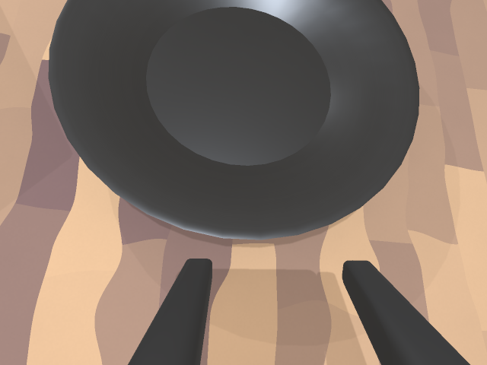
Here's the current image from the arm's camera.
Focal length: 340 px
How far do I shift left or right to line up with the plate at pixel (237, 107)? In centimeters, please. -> 1.1 centimeters left
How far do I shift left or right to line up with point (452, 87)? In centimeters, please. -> 9.3 centimeters right
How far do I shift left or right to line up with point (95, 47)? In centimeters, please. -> 6.5 centimeters left
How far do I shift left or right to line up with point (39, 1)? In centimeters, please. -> 9.8 centimeters left
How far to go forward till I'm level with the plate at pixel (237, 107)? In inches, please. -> 2.6 inches
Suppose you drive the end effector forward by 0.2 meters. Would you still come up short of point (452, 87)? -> no
